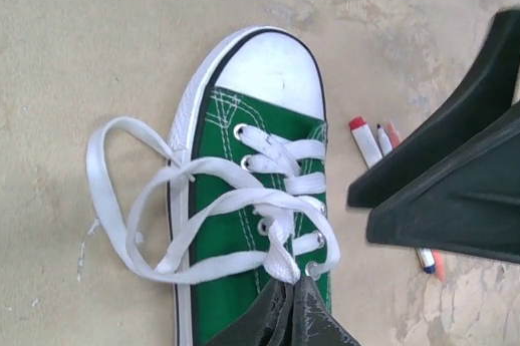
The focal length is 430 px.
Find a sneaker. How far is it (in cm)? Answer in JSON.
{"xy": [243, 149], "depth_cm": 22.5}
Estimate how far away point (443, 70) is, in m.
0.43
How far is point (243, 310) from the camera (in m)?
0.21
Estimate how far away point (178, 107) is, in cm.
24.2
